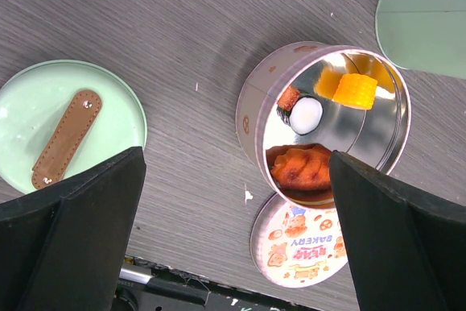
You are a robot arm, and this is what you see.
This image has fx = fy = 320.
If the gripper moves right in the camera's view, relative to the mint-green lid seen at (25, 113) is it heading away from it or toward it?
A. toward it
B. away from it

B.

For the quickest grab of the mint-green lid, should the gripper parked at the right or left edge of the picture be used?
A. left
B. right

A.

